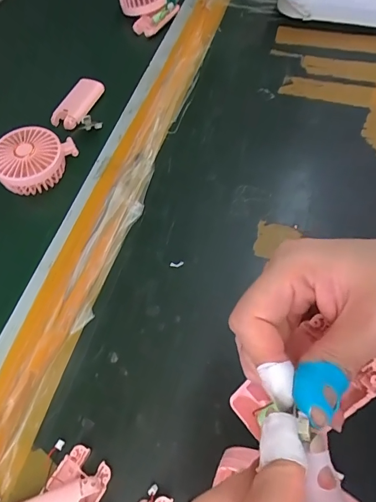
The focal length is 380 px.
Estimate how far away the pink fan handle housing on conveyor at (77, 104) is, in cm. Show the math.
Opposite edges: (94, 79), (56, 126)
Actual size ≈ 9.1 cm
Size in pixels = sqrt((94 - 56)^2 + (126 - 79)^2) = 60 px
Depth = focal length * actual size / size in pixels = 380 * 9.1 / 60 = 57.6 cm
